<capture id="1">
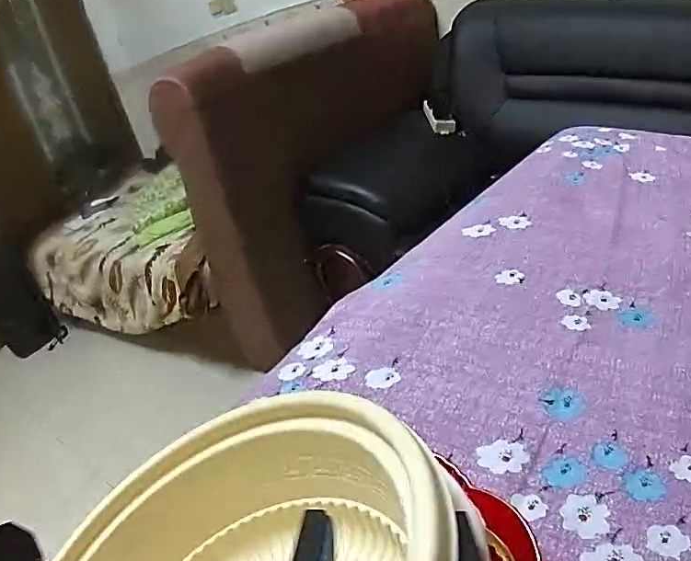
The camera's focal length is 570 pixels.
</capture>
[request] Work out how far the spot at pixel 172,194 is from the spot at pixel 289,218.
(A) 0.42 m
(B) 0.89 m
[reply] (B) 0.89 m
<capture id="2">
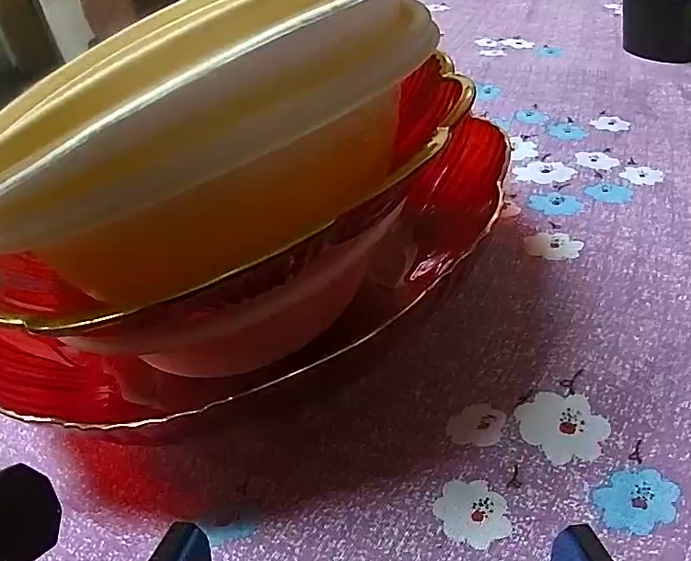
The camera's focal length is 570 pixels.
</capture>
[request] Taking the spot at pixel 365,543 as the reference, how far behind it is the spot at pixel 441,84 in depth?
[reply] 0.03 m
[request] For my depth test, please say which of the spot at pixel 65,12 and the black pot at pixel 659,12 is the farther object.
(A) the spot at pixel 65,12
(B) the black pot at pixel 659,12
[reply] (A) the spot at pixel 65,12
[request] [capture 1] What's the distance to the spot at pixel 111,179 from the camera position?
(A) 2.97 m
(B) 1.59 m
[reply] (A) 2.97 m
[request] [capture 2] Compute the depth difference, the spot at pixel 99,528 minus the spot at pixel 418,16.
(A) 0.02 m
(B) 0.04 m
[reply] (A) 0.02 m
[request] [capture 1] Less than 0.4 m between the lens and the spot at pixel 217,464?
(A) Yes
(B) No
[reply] (A) Yes
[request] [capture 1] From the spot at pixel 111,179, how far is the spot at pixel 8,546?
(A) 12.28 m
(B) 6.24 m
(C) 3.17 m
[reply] (C) 3.17 m
